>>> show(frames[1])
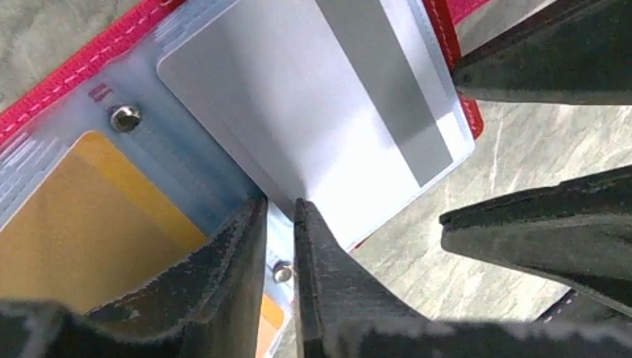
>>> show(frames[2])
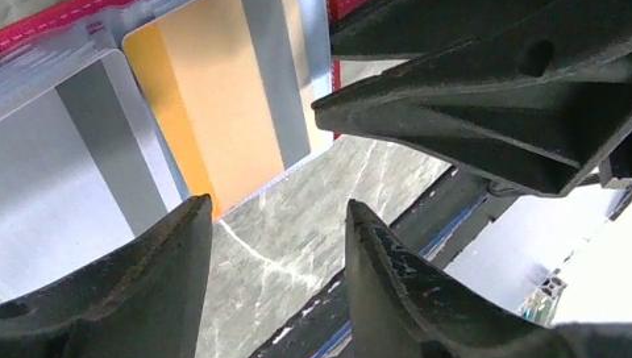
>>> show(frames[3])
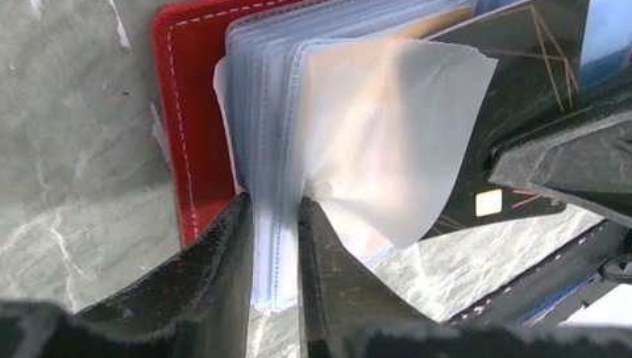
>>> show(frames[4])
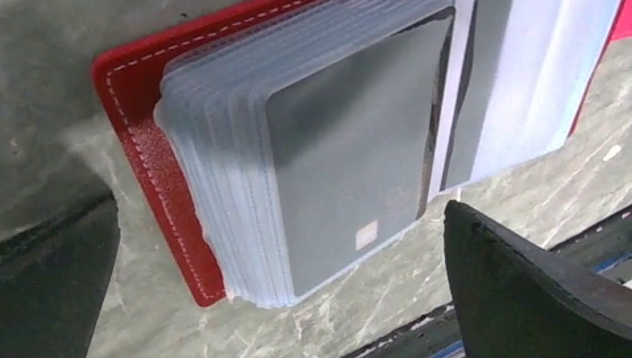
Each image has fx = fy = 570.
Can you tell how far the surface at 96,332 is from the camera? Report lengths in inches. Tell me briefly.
It's about 7.5 inches away.

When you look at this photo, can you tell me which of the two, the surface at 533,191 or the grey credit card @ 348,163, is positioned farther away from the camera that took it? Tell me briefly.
That's the surface at 533,191.

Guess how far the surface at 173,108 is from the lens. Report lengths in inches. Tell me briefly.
Around 4.8 inches.

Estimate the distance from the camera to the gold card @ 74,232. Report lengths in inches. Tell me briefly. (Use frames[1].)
Its depth is about 4.3 inches.

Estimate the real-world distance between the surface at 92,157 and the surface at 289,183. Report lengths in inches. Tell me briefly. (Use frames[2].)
Just about 4.3 inches.

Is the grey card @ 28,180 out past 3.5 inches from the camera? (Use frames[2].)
Yes.

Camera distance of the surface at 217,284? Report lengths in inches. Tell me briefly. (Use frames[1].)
The surface at 217,284 sits about 3.5 inches away.

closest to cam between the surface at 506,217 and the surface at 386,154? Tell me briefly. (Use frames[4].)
That's the surface at 386,154.

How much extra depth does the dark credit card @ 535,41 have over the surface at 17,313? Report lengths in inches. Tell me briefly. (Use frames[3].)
The gap is 4.5 inches.

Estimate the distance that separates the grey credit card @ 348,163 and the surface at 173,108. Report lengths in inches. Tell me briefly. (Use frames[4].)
About 1.9 inches apart.

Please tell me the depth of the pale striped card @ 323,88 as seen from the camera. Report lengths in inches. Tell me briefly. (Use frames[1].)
Its depth is about 5.2 inches.

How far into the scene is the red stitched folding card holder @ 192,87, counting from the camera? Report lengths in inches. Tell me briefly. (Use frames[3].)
5.2 inches.

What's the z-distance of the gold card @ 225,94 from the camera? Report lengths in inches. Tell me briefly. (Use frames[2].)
Estimated at 6.8 inches.

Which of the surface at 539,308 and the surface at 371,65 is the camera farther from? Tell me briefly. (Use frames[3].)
It's the surface at 539,308.

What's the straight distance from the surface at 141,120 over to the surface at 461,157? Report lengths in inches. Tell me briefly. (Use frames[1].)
~3.8 inches

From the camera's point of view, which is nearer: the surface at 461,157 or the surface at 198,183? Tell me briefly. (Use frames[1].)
It looks like the surface at 198,183 is nearer.

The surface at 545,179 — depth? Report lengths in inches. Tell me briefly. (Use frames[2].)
Its depth is about 6.9 inches.

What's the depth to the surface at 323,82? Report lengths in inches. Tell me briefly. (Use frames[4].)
I'd say 4.8 inches.

